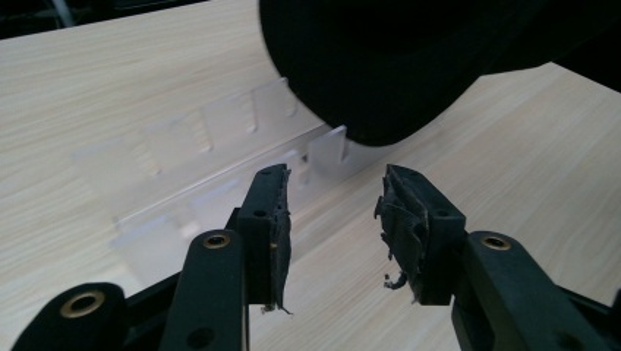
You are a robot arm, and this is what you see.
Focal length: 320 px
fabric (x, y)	<381, 59>
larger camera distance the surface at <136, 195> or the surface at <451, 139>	surface at <451, 139>
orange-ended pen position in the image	not in this picture
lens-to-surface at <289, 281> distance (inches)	8.1
